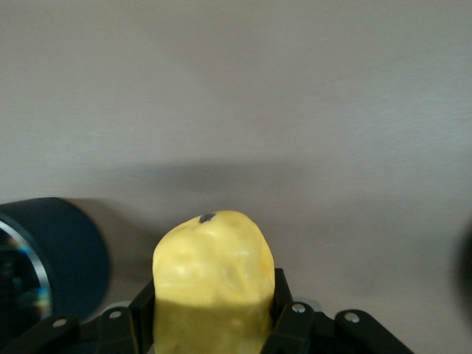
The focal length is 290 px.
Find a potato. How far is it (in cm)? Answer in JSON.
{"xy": [212, 283], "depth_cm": 11.6}
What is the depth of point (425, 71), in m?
0.24
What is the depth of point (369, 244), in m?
0.27
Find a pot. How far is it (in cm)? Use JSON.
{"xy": [55, 254], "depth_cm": 25.7}
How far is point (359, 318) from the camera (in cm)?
10.3
